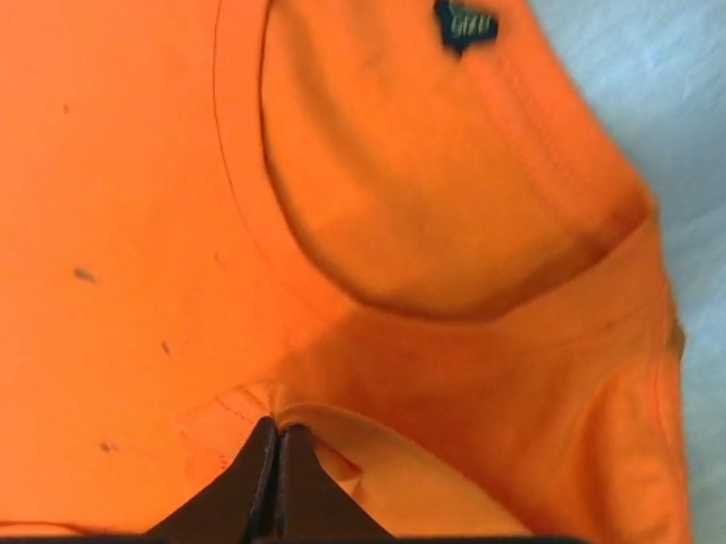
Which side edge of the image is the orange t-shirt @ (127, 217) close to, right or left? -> left
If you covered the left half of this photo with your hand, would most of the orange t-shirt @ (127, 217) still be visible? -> no
